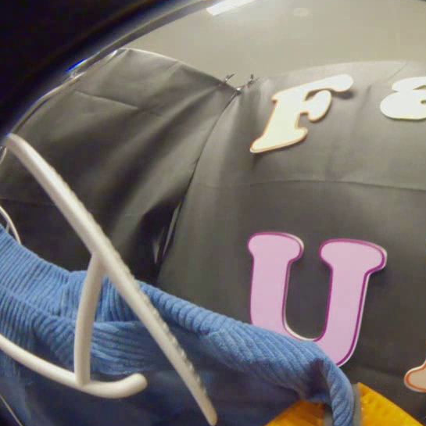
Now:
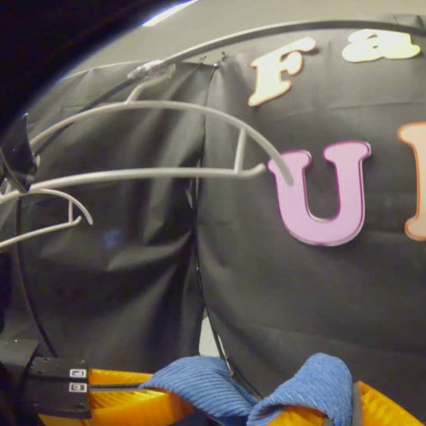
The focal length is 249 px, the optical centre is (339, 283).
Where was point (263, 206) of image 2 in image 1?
[232, 295]
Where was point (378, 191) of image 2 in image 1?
[381, 321]
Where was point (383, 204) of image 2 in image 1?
[383, 339]
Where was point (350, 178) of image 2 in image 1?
[348, 294]
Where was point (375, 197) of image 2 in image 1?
[375, 328]
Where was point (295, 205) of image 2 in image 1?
[270, 308]
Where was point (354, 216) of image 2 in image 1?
[342, 346]
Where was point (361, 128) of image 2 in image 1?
[379, 220]
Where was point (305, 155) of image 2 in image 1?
[297, 243]
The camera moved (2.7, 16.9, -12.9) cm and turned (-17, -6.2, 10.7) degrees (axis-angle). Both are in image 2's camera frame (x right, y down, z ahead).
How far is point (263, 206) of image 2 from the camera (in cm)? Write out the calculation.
Same point in image 1: (232, 295)
Lens distortion: too large to triangulate
Depth by eye ≈ 70.4 cm
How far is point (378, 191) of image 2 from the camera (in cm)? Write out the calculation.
Same point in image 1: (381, 321)
Lens distortion: too large to triangulate
Depth by eye ≈ 53.7 cm
